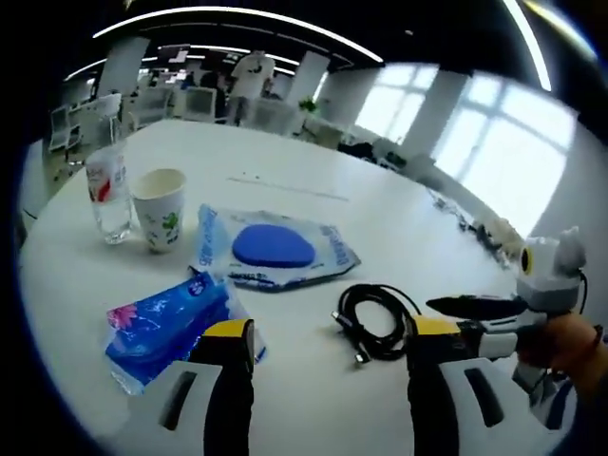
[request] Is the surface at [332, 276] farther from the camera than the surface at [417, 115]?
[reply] No
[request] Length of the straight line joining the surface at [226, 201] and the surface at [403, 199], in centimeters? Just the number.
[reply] 65.7
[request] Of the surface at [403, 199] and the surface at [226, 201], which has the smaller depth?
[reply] surface at [226, 201]
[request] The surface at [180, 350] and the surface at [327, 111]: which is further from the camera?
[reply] surface at [327, 111]
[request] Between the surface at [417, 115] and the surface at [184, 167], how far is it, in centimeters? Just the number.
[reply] 335.0
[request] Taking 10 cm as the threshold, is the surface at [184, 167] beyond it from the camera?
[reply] Yes
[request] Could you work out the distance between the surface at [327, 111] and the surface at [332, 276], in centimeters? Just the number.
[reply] 595.8
